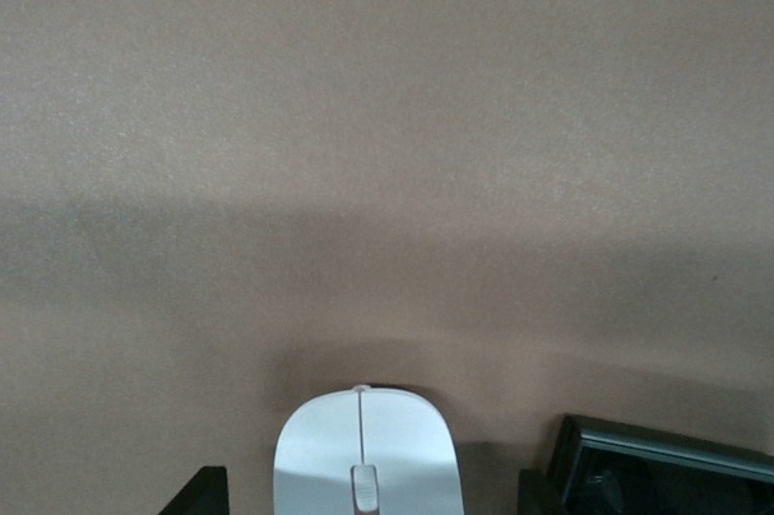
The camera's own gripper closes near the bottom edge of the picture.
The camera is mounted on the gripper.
The vertical component of the mouse's offset from the gripper axis, in the wrist image, is 1.2 cm up.
The mouse lies at roughly 14.1 cm from the camera.
